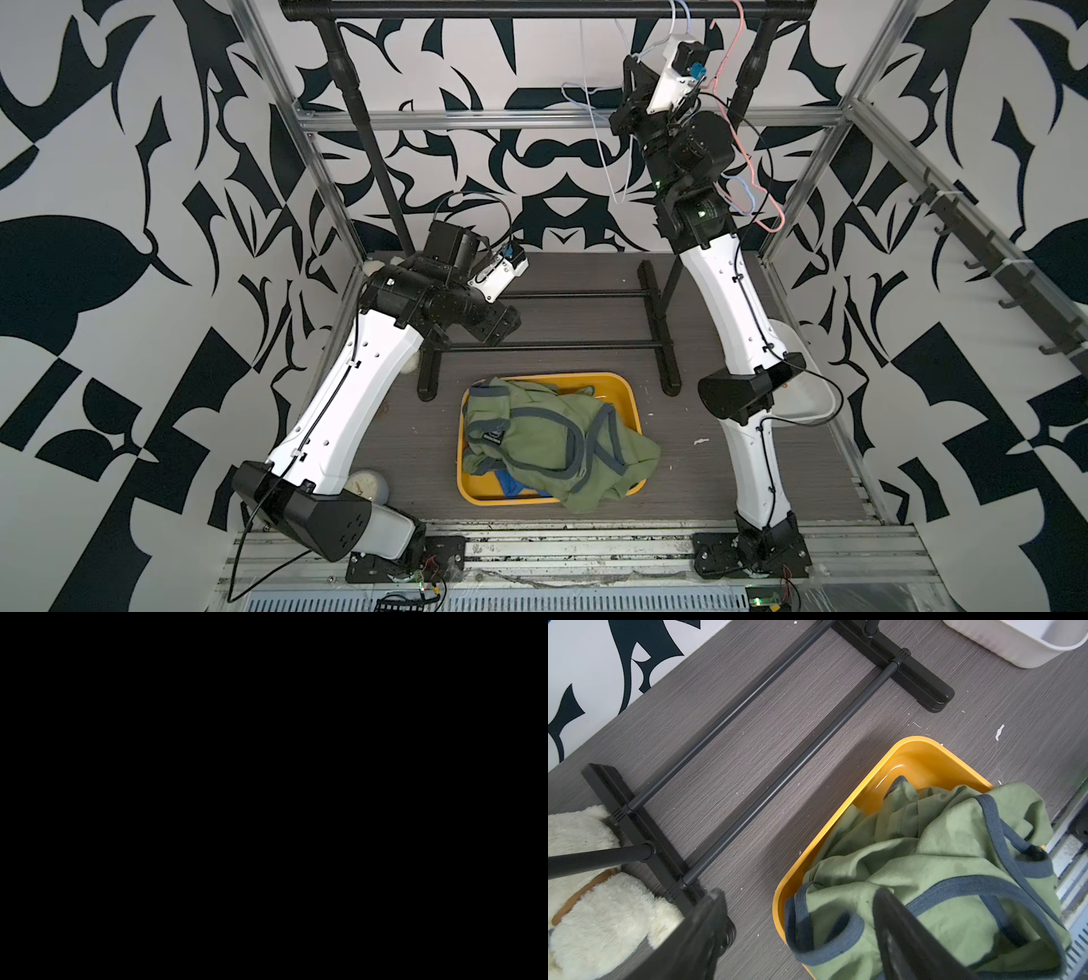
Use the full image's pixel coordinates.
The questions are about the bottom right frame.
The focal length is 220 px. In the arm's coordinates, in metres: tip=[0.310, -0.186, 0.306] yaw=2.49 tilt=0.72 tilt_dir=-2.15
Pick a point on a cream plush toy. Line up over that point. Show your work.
Cream plush toy: pixel (599, 922)
Where the gripper would land: (805, 857)
Error right in the picture ≈ -0.279 m
Error up in the picture ≈ -0.077 m
Picture right, in the arm's axes = (cos(yaw), sin(yaw)) = (cos(2.49), sin(2.49)) = (-0.795, 0.606)
Picture up, in the arm's axes = (-sin(yaw), cos(yaw)) = (-0.606, -0.795)
Move = error right × picture right + error up × picture up = -0.279 × (-0.795, 0.606) + (-0.077) × (-0.606, -0.795) = (0.268, -0.108) m
Goal = tip + move = (0.310, -0.186) + (0.268, -0.108) = (0.578, -0.294) m
Length of the move = √(0.268² + (-0.108)²) = 0.289 m
Lined up to begin with (within 0.02 m)? 0.289 ≥ 0.02, so no
